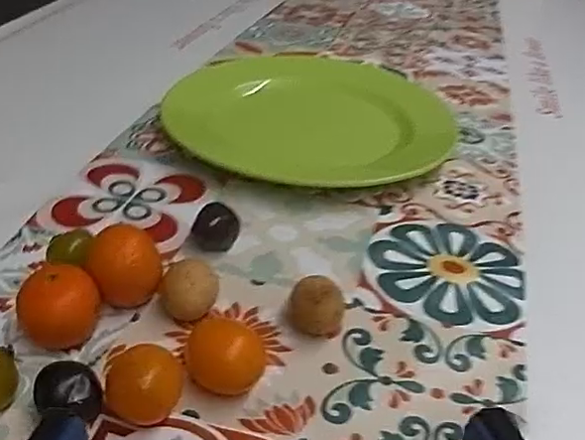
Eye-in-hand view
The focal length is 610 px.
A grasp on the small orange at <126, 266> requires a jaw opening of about 32 mm.
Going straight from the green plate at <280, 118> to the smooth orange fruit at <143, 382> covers 280 mm.
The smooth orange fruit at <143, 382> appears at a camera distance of 231 mm.
